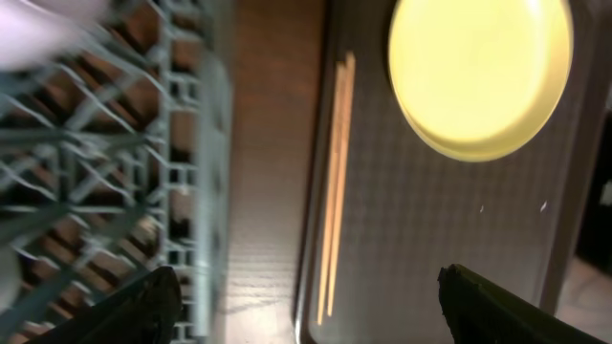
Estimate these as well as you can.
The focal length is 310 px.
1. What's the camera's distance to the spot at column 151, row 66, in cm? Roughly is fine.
around 23 cm
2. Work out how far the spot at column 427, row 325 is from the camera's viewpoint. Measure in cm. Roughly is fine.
around 33 cm
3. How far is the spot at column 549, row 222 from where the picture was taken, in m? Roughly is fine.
around 0.34 m
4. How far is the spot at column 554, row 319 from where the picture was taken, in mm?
around 61 mm
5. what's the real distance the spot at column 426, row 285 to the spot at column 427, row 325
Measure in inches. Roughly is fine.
around 2 in
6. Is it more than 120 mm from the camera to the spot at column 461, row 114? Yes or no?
yes
